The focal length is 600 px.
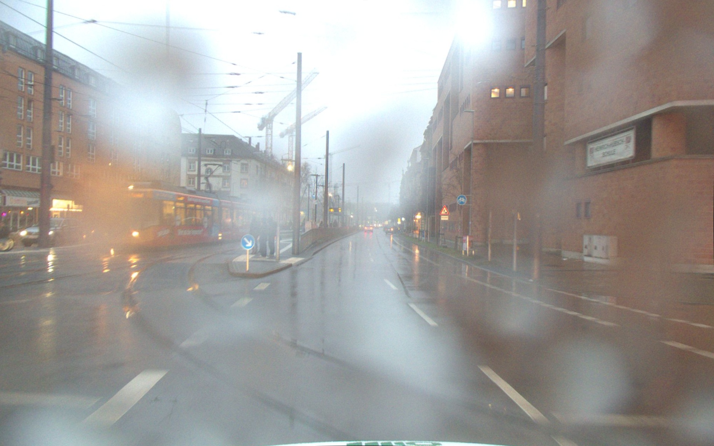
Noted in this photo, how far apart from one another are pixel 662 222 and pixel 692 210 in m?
1.28

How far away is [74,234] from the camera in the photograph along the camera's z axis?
111 ft

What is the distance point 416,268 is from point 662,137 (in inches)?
1029

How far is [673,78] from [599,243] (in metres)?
8.77

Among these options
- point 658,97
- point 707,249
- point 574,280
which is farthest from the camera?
point 658,97

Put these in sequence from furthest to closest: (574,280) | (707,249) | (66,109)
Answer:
(66,109)
(707,249)
(574,280)

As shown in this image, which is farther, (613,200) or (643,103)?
(613,200)

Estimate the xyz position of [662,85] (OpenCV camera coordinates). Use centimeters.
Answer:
(1257, -535, 2517)

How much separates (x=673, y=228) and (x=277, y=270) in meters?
16.3

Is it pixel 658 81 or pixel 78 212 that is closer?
pixel 658 81

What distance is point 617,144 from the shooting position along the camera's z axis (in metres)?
29.7

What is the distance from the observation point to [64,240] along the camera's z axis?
108ft

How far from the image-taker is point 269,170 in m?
17.6

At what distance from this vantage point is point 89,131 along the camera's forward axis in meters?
74.9

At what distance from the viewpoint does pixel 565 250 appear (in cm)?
3575

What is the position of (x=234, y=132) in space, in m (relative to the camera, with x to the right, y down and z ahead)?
(-3.71, -2.41, 17.37)

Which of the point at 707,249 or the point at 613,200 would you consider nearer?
the point at 707,249

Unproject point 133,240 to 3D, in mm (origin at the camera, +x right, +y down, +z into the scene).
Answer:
(-10888, 943, 28538)

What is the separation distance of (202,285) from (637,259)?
19.5 meters

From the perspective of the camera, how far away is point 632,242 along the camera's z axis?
2758cm

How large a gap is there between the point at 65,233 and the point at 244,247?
20.1m

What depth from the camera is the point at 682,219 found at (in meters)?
24.0

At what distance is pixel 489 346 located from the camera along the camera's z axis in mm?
7930
